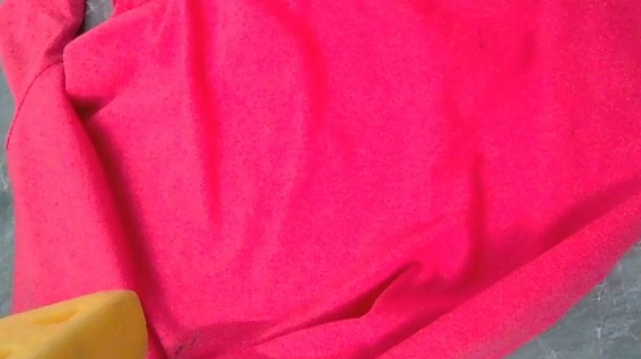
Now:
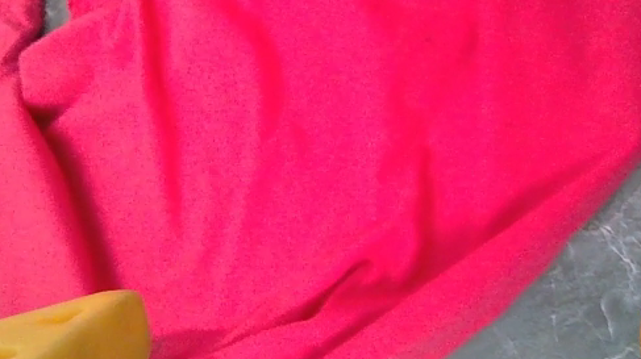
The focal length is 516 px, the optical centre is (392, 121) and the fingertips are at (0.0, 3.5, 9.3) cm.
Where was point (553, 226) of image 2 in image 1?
[614, 238]
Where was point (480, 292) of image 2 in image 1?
[538, 299]
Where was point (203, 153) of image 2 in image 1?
[245, 149]
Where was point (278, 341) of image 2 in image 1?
[322, 338]
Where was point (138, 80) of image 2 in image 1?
[182, 76]
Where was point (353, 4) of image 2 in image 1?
[404, 8]
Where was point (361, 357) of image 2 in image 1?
[418, 357]
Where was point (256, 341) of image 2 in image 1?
[299, 337]
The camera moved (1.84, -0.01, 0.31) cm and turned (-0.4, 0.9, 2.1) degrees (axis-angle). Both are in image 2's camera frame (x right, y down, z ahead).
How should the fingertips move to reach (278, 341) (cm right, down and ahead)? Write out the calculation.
Match in image 1: (322, 338)
Lens distortion: small
Without the rotation = (322, 338) rotated by (0.4, -0.9, -2.1) degrees = (322, 337)
Shift in x = 322 - 278 = 44 px
Pixels from centre = 322 - 392 = -70 px
Depth = (focal length × move right - pixels from centre × move ahead) / shift = (516 × 1.84 - (-70) × 0.31) / 44 = (949.44 - (-21.7)) / 44 = 971.14 / 44 = 22.1 cm
Right of the camera = (x - centre x) × depth / focal length = (278 - 392) × 22.1 / 516 = -4.9 cm
Down from the camera = (y - centre y) × depth / focal length = (341 - 121) × 22.1 / 516 = 9.4 cm
Offset = (right, down, depth) - fingertips = (-4.9, 9.4, 22.1) - (0.0, 3.5, 9.3) = (-4.9, 5.9, 12.8) cm
Between the fingers? no
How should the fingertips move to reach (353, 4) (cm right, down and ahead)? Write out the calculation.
Match in image 1: (404, 8)
Lens distortion: small
Without the rotation = (404, 8) rotated by (0.4, -0.9, -2.1) degrees = (392, 4)
Shift in x = 392 - 353 = 39 px
Pixels from centre = 392 - 392 = 0 px
Depth = (focal length × move right - pixels from centre × move ahead) / shift = (516 × 1.84 - 0 × 0.31) / 39 = (949.44 - 0) / 39 = 949.44 / 39 = 24.3 cm
Right of the camera = (x - centre x) × depth / focal length = (353 - 392) × 24.3 / 516 = -1.8 cm
Down from the camera = (y - centre y) × depth / focal length = (4 - 121) × 24.3 / 516 = -5.5 cm
Offset = (right, down, depth) - fingertips = (-1.8, -5.5, 24.3) - (0.0, 3.5, 9.3) = (-1.8, -9.0, 15.0) cm
Between the fingers? no
